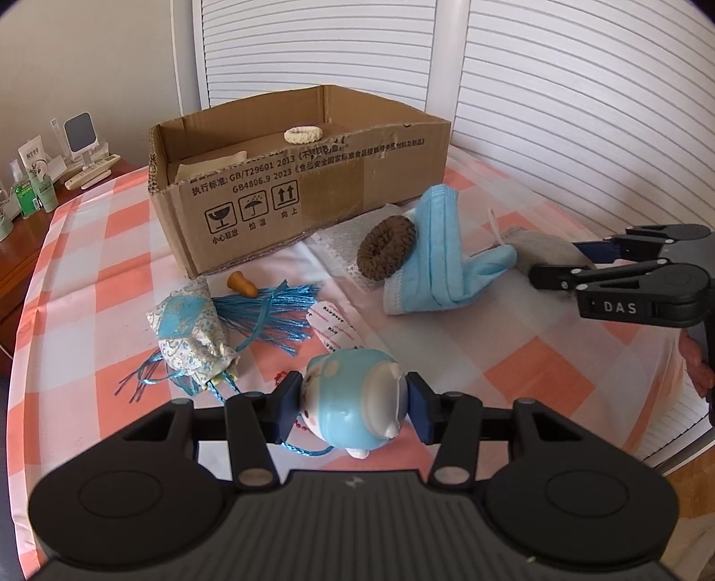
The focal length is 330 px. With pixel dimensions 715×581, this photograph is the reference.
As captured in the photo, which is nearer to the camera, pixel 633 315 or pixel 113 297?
pixel 633 315

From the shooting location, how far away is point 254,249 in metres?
0.243

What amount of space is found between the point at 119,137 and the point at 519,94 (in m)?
0.985

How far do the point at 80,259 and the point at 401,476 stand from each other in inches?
13.58

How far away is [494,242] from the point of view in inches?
10.70

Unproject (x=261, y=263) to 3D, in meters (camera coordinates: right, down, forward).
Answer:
(-0.070, -0.028, 0.246)

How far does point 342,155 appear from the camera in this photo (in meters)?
0.230

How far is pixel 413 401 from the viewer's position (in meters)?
0.119

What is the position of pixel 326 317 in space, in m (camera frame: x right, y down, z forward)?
(-0.017, 0.011, 0.209)

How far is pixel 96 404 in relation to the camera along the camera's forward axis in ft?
0.512

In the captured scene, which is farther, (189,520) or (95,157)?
(95,157)

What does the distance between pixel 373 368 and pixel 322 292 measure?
10.9 centimetres

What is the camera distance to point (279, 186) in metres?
0.219

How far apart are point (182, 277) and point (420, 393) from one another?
0.203 metres

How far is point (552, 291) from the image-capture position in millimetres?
230

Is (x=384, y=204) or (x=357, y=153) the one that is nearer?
(x=357, y=153)

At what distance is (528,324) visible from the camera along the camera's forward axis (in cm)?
20.9

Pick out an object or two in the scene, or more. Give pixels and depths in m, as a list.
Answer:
- light blue round toy (351, 405): 0.119 m
- printed label (333, 328): 0.204 m
- patterned pouch (189, 330): 0.172 m
- orange teat (241, 283): 0.218 m
- brown scrunchie (386, 253): 0.203 m
- cardboard box (294, 179): 0.222 m
